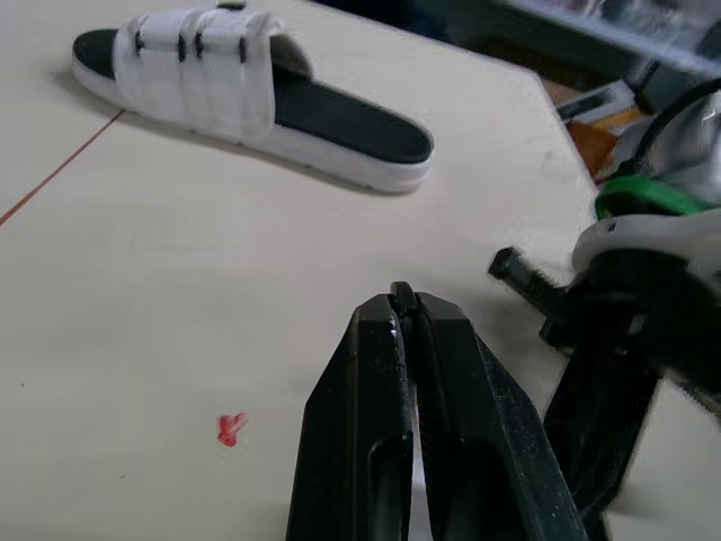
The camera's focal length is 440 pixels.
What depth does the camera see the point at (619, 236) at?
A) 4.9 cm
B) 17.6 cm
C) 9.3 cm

B)

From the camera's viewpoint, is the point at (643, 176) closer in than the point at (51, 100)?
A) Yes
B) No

A)

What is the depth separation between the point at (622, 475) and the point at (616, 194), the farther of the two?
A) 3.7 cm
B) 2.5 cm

B)

